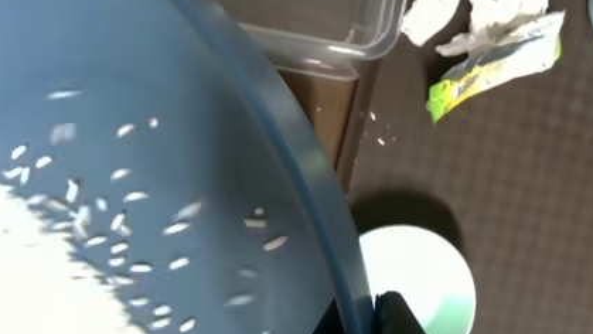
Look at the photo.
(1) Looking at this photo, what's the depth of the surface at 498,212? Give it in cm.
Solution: 37.5 cm or so.
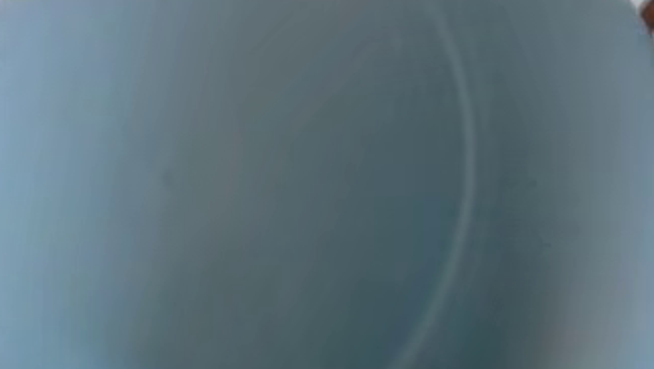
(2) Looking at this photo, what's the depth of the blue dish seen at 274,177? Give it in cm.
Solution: 12.2 cm or so.
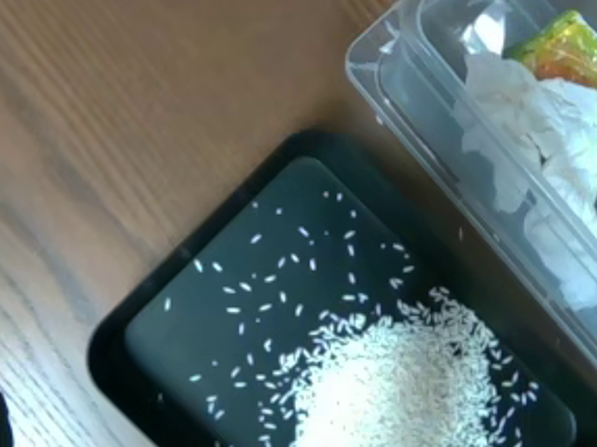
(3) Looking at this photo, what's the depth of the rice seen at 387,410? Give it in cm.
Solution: 40.9 cm or so.
